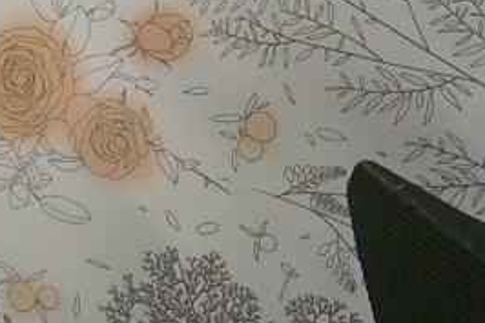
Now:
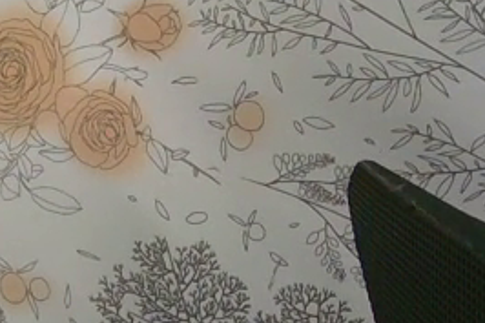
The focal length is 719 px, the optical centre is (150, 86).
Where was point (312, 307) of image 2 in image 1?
[323, 318]
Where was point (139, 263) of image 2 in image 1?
[149, 273]
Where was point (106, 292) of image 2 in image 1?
[116, 302]
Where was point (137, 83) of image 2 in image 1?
[148, 92]
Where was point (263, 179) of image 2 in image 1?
[274, 191]
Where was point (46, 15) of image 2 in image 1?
[56, 23]
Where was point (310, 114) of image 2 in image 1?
[322, 125]
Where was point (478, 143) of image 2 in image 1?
out of view
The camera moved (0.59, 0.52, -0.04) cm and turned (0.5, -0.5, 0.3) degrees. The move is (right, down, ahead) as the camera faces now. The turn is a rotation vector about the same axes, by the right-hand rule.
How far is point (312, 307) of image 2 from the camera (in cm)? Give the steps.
Same point in image 1: (323, 318)
Lens distortion: small
Without the rotation = (323, 318) rotated by (-0.5, 0.5, -0.3) degrees = (331, 325)
Shift in x = 331 − 312 = 19 px
Pixels from centre = 331 − 150 = 181 px
Depth = (focal length × move right − pixels from centre × move ahead) / shift = (719 × 0.59 − 181 × (-0.04)) / 19 = (424.21 − (-7.24)) / 19 = 431.45 / 19 = 22.7 cm
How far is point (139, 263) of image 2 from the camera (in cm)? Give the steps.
Same point in image 1: (149, 273)
Lens distortion: small
Without the rotation = (149, 273) rotated by (-0.5, 0.5, -0.3) degrees = (156, 280)
Shift in x = 156 − 139 = 17 px
Pixels from centre = 156 − 150 = 6 px
Depth = (focal length × move right − pixels from centre × move ahead) / shift = (719 × 0.59 − 6 × (-0.04)) / 17 = (424.21 − (-0.24)) / 17 = 424.45 / 17 = 25.0 cm
